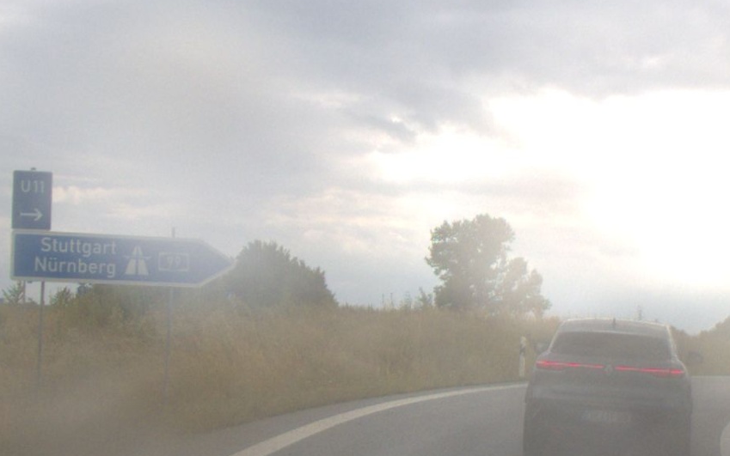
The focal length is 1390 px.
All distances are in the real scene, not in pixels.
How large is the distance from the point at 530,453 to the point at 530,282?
5.23 feet

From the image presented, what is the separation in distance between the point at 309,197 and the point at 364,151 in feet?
3.80

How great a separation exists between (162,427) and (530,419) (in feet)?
16.0

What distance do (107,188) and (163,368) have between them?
4.78 metres

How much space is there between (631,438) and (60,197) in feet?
40.4

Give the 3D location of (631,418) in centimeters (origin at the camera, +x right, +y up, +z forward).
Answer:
(257, -175, 1321)

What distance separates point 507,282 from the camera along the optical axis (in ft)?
44.4

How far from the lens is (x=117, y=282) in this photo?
22625mm

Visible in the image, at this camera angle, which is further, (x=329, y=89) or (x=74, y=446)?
(x=329, y=89)

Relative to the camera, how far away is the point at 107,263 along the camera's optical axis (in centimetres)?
2260

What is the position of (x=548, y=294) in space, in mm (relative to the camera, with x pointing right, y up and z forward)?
(1801, -616, 13559)

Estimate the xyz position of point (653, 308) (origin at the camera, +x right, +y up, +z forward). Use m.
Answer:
(2.82, -0.75, 13.42)

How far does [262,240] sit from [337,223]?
1277mm

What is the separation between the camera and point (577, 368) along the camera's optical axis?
44.0ft

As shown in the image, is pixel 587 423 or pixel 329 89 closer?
pixel 587 423

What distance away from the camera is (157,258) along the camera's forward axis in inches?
897

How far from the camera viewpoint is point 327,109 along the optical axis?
23.0 metres

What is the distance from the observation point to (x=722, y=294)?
13.3m

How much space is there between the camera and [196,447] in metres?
13.5

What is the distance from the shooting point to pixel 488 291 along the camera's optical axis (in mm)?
13557
